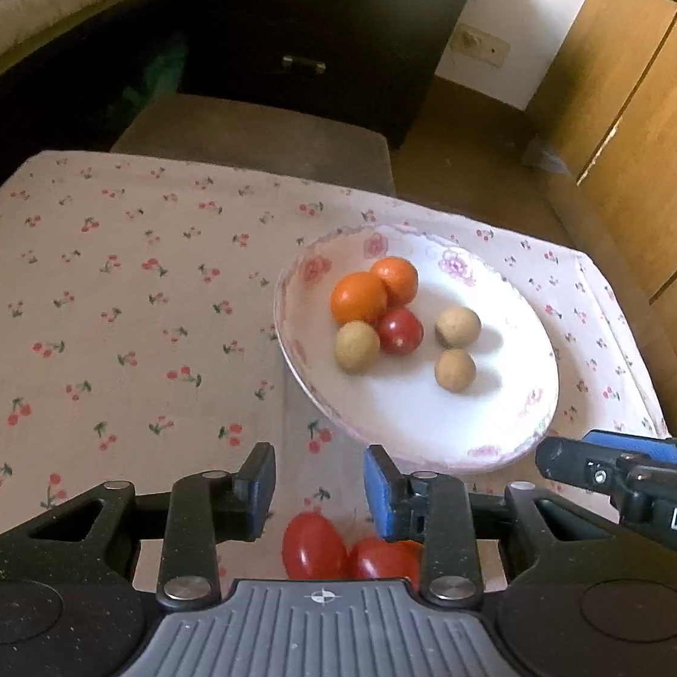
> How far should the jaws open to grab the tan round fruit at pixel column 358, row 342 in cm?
approx. 2.6 cm
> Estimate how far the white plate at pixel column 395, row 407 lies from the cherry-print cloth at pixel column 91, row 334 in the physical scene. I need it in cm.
approx. 18.2 cm
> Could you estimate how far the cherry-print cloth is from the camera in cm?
approx. 23.6 cm
